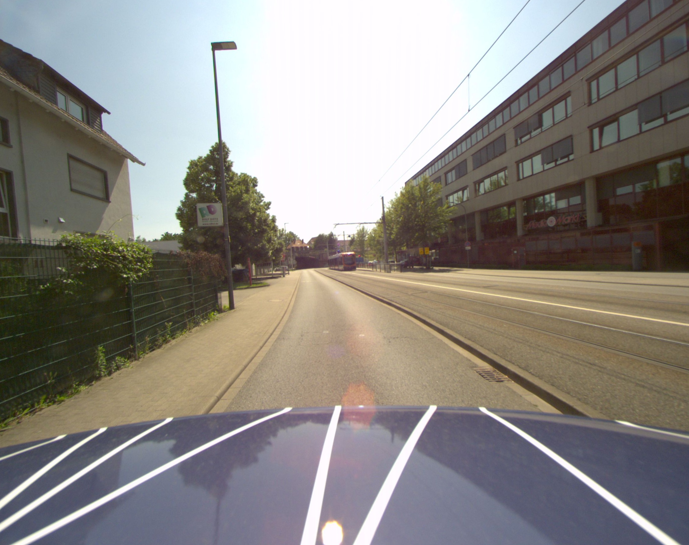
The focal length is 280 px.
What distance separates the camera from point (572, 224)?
957 inches

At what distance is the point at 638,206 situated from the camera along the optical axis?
785 inches

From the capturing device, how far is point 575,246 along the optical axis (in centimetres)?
2258

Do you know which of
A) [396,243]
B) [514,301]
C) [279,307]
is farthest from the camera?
[396,243]

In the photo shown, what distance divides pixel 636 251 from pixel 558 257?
607cm

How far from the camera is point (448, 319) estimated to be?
23.5ft

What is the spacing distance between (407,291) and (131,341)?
11002 millimetres

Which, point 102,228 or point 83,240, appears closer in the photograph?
point 83,240

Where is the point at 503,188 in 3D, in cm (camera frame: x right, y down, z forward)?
(1753, -924, 3124)

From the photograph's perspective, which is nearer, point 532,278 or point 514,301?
point 514,301

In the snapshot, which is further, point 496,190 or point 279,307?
point 496,190

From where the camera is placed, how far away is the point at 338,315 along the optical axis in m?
8.98

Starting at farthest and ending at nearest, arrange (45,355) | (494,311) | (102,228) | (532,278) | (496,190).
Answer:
1. (496,190)
2. (532,278)
3. (102,228)
4. (494,311)
5. (45,355)

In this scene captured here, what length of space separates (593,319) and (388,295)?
23.9 feet

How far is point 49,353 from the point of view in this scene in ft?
10.5

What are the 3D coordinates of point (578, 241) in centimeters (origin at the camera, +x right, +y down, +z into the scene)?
(1826, -242, 2230)

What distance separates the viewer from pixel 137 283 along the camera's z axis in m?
4.78

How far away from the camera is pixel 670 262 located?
17.7m

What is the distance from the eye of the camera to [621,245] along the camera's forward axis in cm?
1945

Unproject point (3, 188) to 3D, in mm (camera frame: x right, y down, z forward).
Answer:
(-10584, -2594, 8416)

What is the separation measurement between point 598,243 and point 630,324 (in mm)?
20341

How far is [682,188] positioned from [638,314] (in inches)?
750

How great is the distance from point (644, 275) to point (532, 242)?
11360 mm
